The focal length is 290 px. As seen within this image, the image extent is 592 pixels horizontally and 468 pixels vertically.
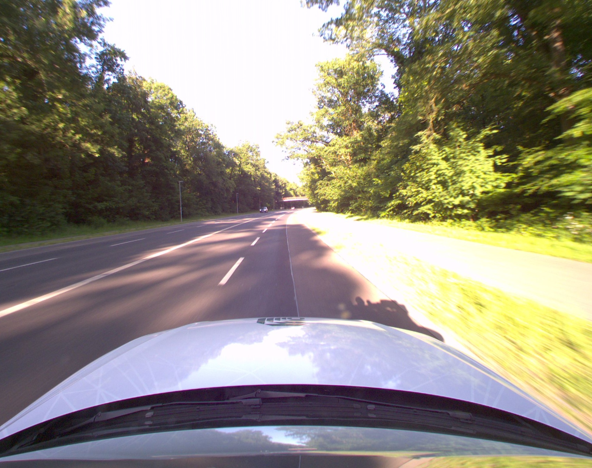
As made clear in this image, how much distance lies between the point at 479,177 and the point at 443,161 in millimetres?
1810

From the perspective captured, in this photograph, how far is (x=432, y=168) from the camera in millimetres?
15187

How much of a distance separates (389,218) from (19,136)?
979 inches

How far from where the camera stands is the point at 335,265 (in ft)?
26.4

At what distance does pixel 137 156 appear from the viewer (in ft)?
119

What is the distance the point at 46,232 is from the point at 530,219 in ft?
85.5

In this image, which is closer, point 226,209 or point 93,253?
point 93,253

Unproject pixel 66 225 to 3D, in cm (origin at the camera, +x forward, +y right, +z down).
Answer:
(2044, -1694, -59)

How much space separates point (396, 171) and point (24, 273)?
23.9 metres

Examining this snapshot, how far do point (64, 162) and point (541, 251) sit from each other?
2585 cm

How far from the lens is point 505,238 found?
10.9m

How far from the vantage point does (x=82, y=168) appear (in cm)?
2584

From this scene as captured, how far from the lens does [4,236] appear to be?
15.8 meters

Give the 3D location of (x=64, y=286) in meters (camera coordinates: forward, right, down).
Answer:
(5.74, -4.69, 1.05)

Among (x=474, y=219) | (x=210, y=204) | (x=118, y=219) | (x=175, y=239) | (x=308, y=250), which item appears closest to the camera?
(x=308, y=250)

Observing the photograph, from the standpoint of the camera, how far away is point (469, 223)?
15025mm

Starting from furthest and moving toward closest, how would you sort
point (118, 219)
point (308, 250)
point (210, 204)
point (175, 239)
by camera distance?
1. point (210, 204)
2. point (118, 219)
3. point (175, 239)
4. point (308, 250)

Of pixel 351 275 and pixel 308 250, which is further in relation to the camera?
pixel 308 250

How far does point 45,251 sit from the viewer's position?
1054cm

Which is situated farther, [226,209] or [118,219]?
[226,209]

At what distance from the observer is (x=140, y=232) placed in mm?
19327

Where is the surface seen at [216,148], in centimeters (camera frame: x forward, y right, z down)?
(6077, -1722, -1822)

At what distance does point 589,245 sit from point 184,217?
43.8 m
